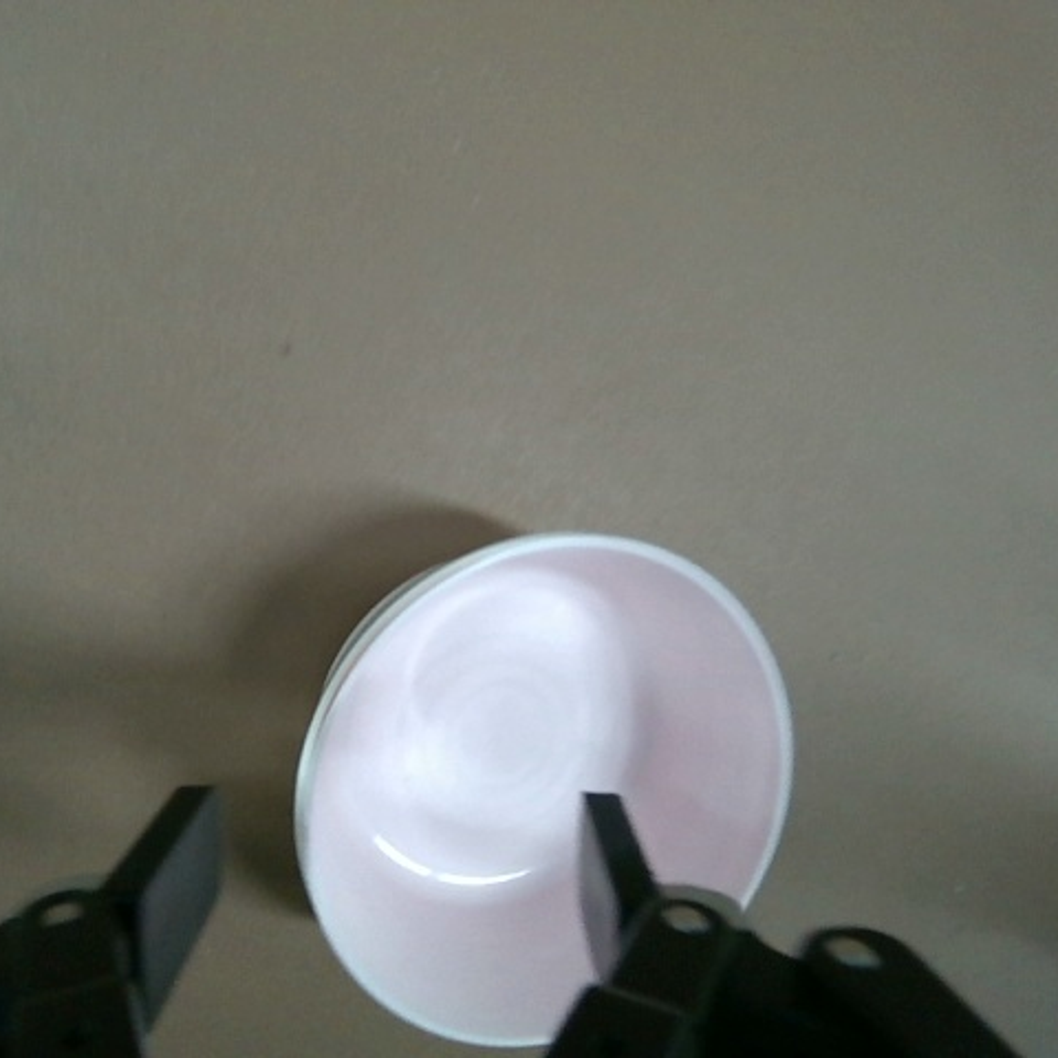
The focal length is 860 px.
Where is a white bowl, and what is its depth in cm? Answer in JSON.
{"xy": [541, 671], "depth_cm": 22.4}
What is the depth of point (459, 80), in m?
0.215
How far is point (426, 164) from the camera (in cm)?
21.5
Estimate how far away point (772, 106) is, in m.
0.242
